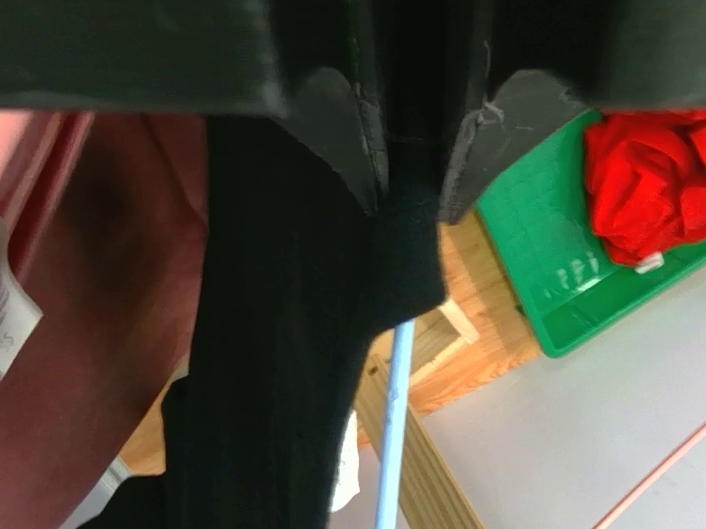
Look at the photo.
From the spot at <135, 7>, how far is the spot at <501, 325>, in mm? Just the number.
669
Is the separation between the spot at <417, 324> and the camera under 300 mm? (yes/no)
No
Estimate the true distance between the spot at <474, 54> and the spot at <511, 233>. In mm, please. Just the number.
576
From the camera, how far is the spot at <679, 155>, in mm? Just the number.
565
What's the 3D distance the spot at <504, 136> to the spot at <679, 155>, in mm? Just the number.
564
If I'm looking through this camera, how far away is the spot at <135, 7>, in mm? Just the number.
32
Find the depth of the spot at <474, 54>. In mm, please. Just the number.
70
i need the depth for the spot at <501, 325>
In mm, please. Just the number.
672
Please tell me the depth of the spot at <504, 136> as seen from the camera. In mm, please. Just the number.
91
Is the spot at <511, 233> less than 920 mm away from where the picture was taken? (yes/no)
Yes
